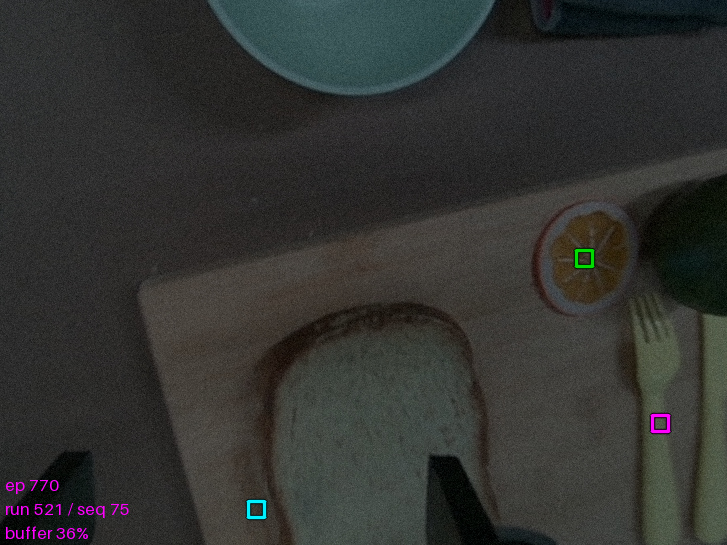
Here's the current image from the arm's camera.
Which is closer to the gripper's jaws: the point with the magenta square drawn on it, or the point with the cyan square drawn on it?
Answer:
the point with the cyan square drawn on it
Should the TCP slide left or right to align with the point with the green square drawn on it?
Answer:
right
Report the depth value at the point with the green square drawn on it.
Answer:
about 31.3 cm
